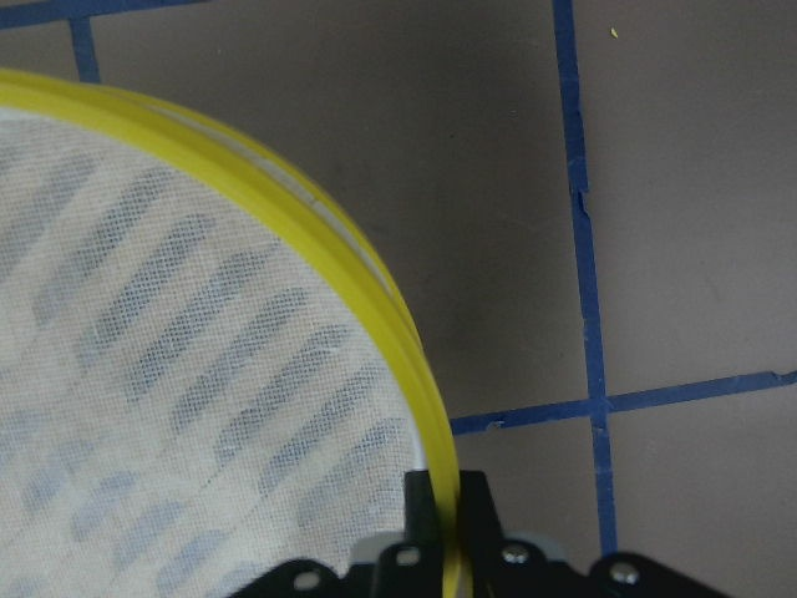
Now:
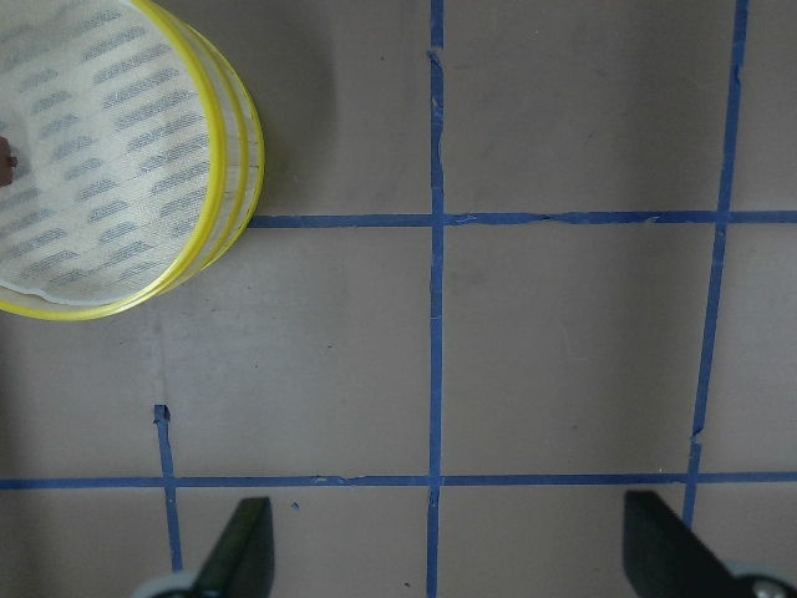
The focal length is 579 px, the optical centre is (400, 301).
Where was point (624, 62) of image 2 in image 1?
[410, 209]
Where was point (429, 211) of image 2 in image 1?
hidden
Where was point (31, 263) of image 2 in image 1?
out of view
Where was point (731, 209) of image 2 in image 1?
[608, 393]
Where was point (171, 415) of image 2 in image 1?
out of view
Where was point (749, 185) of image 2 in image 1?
[627, 355]
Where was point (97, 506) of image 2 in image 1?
out of view
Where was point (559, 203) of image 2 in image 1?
hidden
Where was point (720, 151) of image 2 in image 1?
[577, 315]
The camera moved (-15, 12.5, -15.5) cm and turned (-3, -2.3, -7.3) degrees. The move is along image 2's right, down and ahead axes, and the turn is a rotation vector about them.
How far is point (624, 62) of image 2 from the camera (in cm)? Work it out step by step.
Same point in image 1: (410, 209)
Lens distortion: small
Corrected for the turn = (410, 209) rotated by (3, 2.3, 7.3) degrees = (447, 181)
Shift in x = 447 − 624 = -177 px
Pixels from centre = 447 − 400 = 47 px
Depth = (focal length × move right − pixels from centre × move ahead) / shift = (579 × (-15) − 47 × (-15.5)) / (-177) = (-8685 − (-728.5)) / (-177) = -7956.5 / (-177) = 45.0 cm
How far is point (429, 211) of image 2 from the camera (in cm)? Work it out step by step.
Same point in image 1: hidden, so can't triangulate
Depth by eye ≈ 47.5 cm
